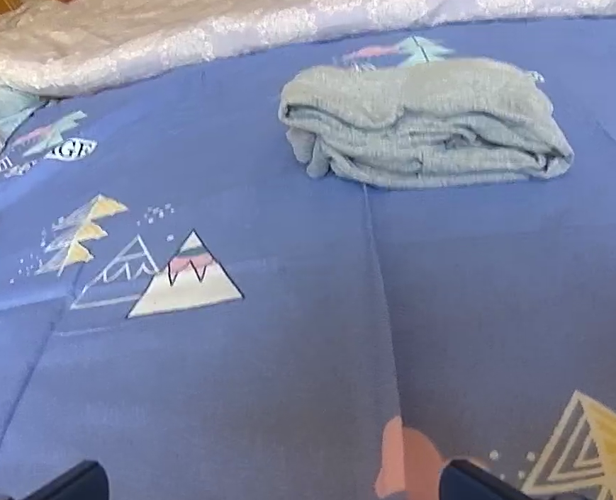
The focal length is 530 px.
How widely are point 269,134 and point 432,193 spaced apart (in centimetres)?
22.4

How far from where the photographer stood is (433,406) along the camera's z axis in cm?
24.8

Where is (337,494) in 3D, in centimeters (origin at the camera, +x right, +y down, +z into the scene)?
(1.4, 10.8, 21.8)

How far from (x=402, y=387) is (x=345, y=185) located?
0.224 metres

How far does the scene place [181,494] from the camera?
23.0 cm

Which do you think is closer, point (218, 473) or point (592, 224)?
point (218, 473)

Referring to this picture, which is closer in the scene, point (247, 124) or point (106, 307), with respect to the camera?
point (106, 307)

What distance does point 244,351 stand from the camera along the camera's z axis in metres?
0.308

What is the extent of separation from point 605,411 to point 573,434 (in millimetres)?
23

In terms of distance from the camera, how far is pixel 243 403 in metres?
0.274

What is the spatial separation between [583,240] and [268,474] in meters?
0.260

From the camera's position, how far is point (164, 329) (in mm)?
340

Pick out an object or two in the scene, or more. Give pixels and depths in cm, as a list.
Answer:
- light grey-blue pants (424, 122): 41.7 cm
- blue patterned bedsheet (303, 353): 29.8 cm

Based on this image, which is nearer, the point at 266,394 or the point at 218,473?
the point at 218,473

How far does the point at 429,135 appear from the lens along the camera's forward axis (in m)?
0.417

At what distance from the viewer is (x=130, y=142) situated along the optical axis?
652 millimetres

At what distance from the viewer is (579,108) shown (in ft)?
1.677

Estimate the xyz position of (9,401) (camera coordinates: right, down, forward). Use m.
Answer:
(-0.204, 0.096, 0.310)
